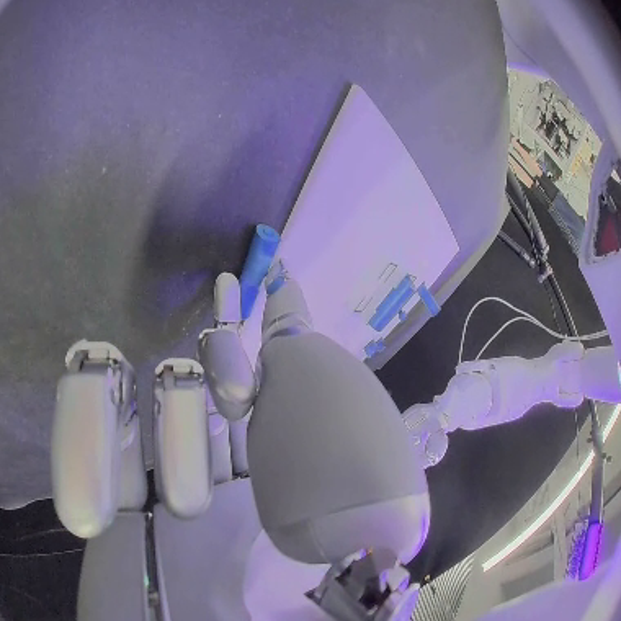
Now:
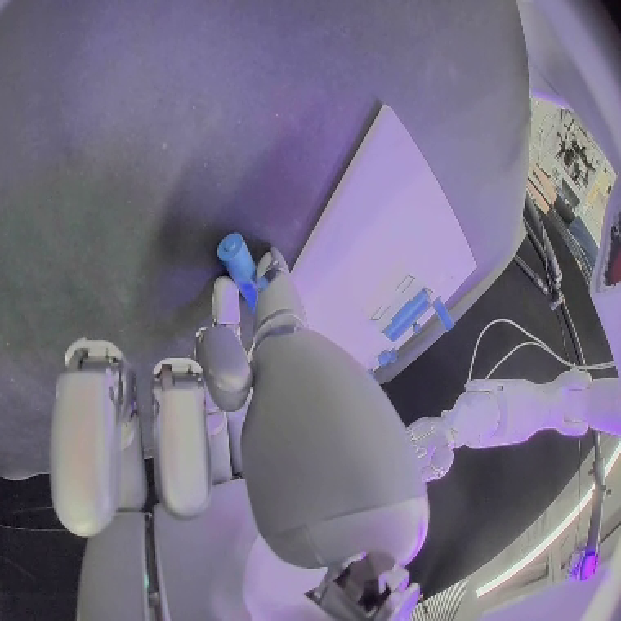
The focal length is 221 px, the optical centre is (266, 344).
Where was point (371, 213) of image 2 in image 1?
[348, 201]
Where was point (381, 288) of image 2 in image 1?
[364, 278]
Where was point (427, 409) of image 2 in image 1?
[418, 396]
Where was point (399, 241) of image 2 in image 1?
[379, 228]
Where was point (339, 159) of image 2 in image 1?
[311, 147]
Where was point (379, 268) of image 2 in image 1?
[361, 258]
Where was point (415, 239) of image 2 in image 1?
[396, 225]
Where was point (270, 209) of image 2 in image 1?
[241, 205]
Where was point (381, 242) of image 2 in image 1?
[361, 231]
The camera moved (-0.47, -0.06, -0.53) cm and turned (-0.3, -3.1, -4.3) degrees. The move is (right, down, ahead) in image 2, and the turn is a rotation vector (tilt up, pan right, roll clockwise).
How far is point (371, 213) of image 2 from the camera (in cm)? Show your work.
Same point in image 1: (348, 201)
Lens distortion: too large to triangulate
Depth by eye: about 12.6 cm
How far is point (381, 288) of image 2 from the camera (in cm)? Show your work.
Same point in image 1: (364, 278)
Lens distortion: too large to triangulate
Depth by eye: about 19.6 cm
